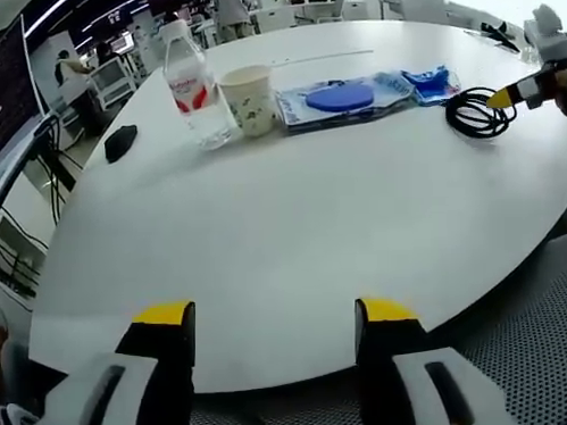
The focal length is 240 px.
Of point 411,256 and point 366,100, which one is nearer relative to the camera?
point 411,256

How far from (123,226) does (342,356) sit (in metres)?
0.269

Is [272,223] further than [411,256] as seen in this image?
Yes

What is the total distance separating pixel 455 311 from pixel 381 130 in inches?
8.87

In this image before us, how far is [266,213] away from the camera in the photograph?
0.729 feet

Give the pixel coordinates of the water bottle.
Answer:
(191,85)

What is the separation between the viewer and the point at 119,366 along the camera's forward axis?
0.054 m

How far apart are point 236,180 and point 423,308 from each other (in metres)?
0.218

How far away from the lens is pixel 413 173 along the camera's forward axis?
8.67 inches

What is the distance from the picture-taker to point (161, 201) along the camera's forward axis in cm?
25.9

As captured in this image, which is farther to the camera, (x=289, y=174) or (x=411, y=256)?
(x=289, y=174)

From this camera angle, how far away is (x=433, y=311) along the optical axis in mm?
139

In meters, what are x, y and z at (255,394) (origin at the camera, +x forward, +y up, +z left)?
(0.129, -0.126, 0.018)

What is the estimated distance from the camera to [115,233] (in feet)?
0.790

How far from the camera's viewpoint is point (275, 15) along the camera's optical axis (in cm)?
237.1

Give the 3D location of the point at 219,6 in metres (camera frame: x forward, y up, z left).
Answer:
(1.867, 2.295, 0.698)

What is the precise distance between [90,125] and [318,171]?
3.474 metres

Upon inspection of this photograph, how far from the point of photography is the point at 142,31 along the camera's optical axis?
235.5 cm
